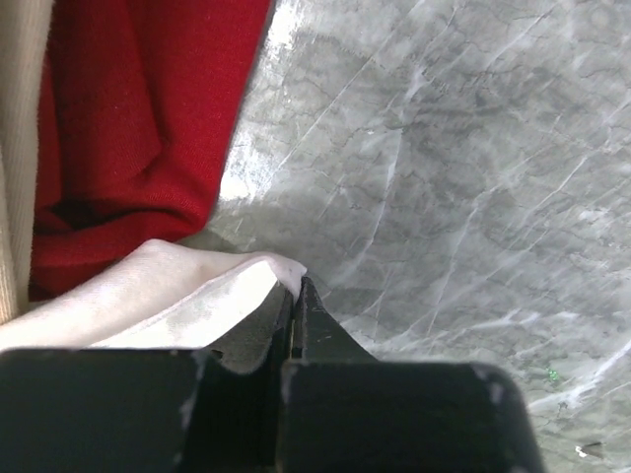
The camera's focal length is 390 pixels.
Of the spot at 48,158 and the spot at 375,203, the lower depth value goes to the spot at 48,158.
